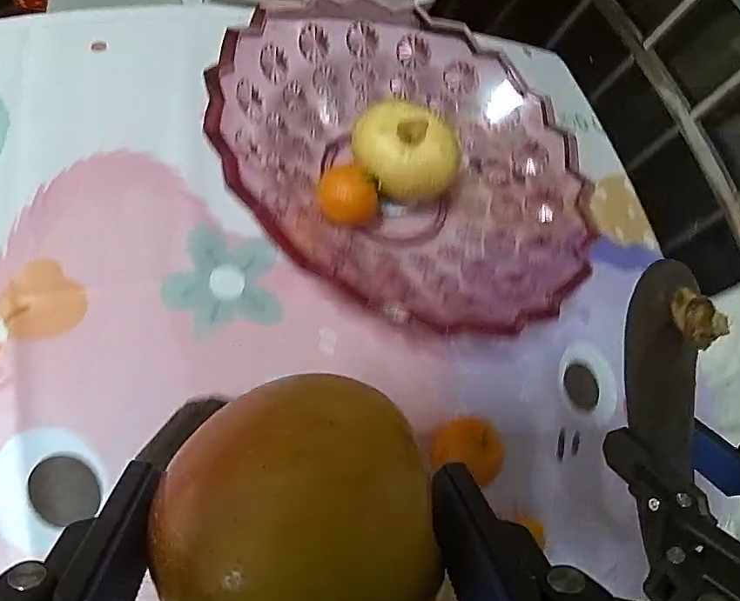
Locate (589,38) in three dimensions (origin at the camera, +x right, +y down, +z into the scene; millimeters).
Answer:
(325, -374, 659)

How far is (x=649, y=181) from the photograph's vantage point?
63.1cm

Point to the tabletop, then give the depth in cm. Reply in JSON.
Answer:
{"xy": [119, 236], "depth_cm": 29.4}

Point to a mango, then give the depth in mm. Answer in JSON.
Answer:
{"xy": [298, 536], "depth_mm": 75}

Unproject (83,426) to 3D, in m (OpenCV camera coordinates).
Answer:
(-0.149, 0.066, 0.247)

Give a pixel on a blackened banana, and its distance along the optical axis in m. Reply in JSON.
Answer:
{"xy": [659, 357], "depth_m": 0.170}

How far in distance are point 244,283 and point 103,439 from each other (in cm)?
12.3

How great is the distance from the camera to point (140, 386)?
0.268 m

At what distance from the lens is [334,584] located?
0.243ft

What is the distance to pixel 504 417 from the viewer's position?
13.76 inches

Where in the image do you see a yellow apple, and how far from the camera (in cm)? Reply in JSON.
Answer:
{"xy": [407, 150], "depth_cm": 33.1}

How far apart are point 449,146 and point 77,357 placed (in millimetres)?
262

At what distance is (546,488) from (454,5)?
884mm

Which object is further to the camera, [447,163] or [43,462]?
[447,163]

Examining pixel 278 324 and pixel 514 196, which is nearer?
pixel 278 324

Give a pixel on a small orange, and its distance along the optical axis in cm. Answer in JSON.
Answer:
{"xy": [347, 196], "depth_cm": 32.6}

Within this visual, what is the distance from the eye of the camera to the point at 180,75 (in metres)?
0.357

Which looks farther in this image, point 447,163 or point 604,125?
point 604,125

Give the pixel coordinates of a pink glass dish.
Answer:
(467, 270)

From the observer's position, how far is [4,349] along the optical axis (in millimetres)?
243

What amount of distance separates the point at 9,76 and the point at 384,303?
31.8 centimetres

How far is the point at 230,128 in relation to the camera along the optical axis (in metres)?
0.281

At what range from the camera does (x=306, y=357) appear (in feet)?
1.022
